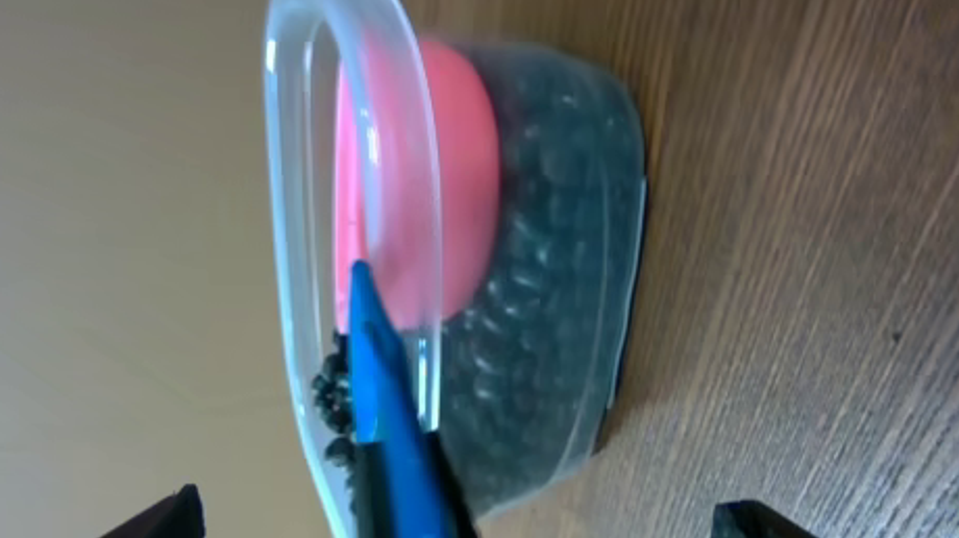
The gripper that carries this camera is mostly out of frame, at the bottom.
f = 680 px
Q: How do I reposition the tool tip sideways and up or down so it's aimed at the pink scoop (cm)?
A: left: 0.1, then up: 4.5
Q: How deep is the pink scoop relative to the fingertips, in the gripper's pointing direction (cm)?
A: 8.0
